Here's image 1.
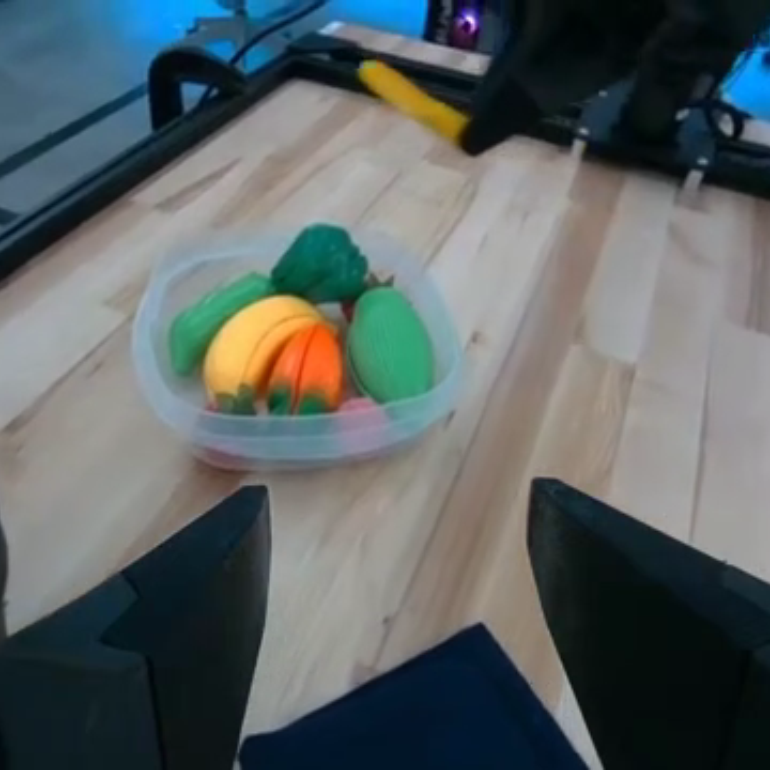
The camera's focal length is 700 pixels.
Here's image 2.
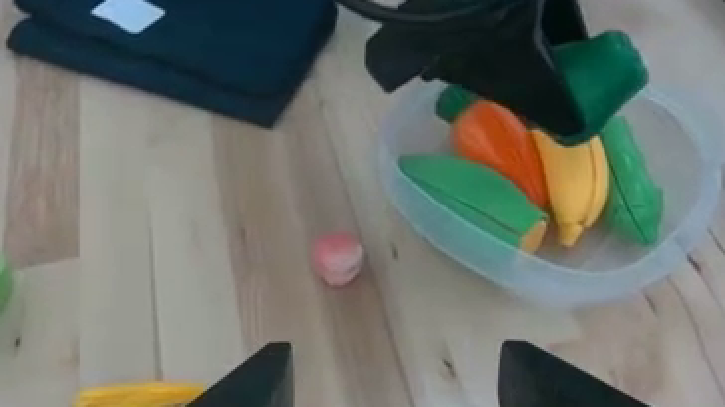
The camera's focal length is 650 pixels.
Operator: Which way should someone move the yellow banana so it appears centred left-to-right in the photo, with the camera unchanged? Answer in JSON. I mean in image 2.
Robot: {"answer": "left"}
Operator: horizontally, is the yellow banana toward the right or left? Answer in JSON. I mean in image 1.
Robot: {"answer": "left"}
